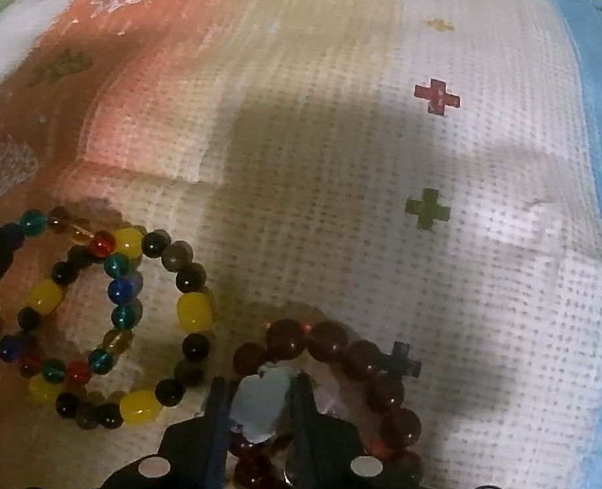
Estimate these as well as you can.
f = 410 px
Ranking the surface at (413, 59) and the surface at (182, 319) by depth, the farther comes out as the surface at (413, 59).
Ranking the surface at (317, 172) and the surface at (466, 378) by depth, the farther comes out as the surface at (317, 172).
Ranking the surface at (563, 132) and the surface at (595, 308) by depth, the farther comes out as the surface at (563, 132).
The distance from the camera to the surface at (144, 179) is 15.5 cm.
